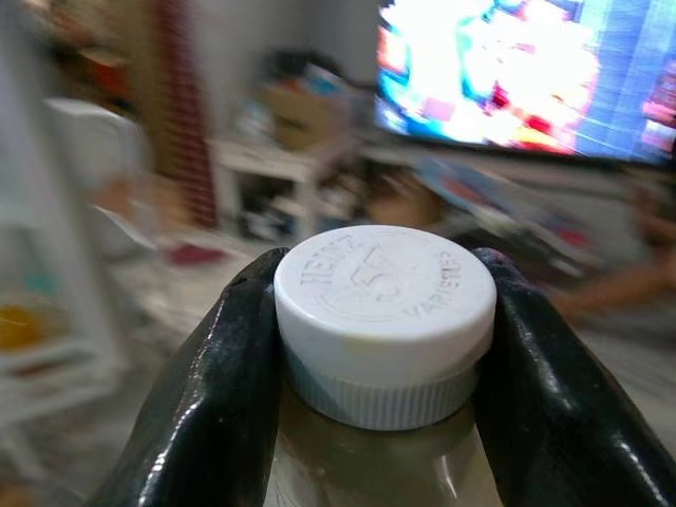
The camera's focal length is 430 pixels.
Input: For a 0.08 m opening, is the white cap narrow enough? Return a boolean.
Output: True
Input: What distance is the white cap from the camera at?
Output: 0.064 m.
